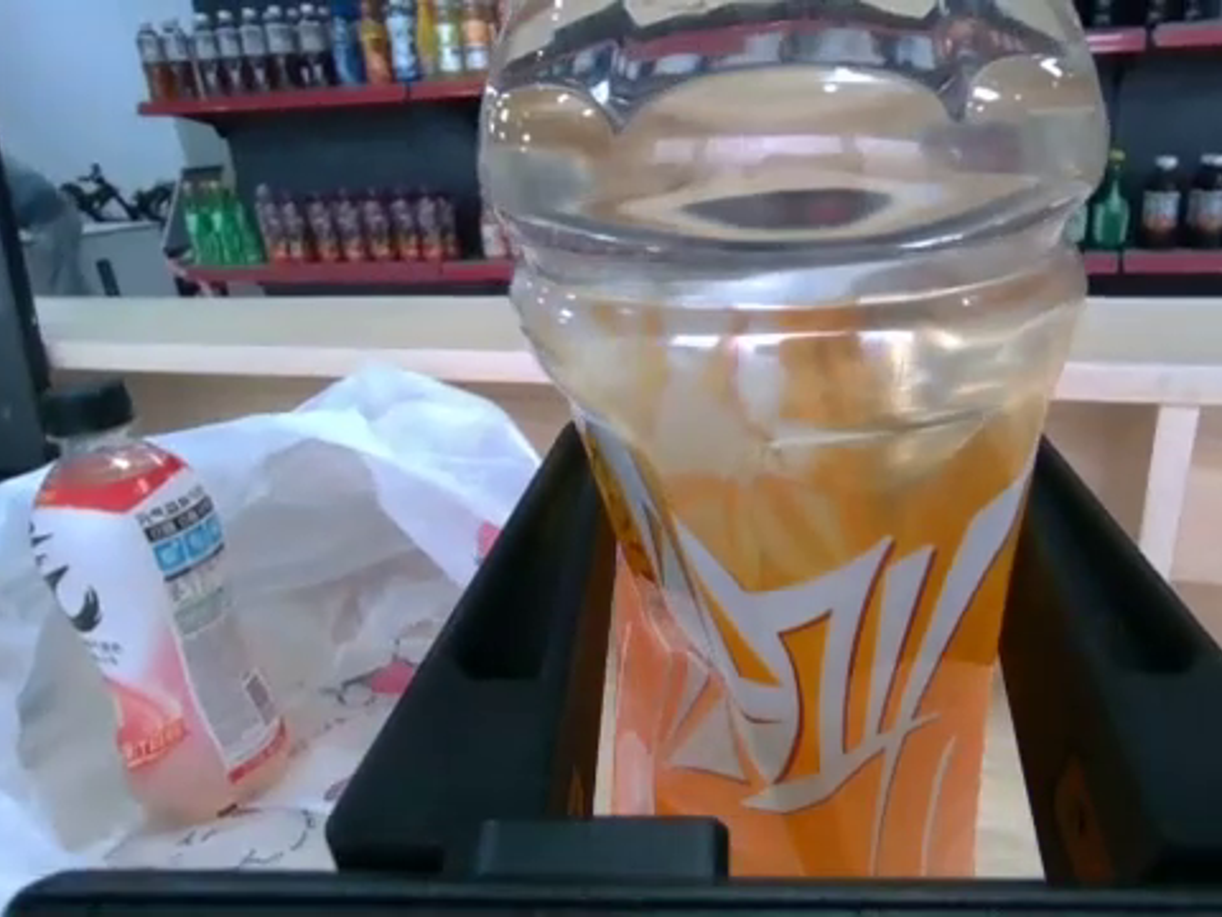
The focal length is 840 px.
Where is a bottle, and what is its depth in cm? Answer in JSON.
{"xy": [123, 513], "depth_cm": 34.0}
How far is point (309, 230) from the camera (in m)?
1.927
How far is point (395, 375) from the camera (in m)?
0.435
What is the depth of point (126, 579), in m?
0.344
